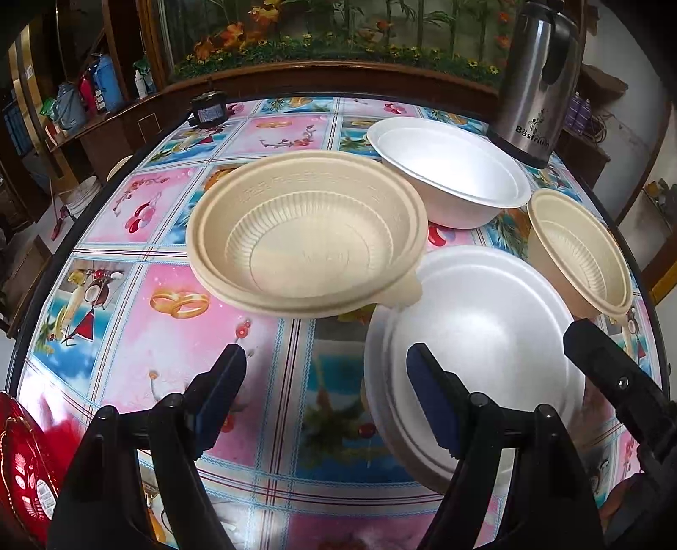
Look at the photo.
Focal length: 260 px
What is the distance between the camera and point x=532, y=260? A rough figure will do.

~178 mm

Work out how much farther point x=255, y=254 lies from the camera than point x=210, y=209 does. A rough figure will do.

~31 mm

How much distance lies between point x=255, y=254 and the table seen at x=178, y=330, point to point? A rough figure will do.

~80 mm

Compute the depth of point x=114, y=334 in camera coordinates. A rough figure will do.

~151 mm

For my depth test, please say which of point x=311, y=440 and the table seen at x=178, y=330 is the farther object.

The table seen at x=178, y=330

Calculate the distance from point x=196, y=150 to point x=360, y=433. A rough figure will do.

~375 mm

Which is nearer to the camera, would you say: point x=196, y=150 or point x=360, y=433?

Point x=360, y=433

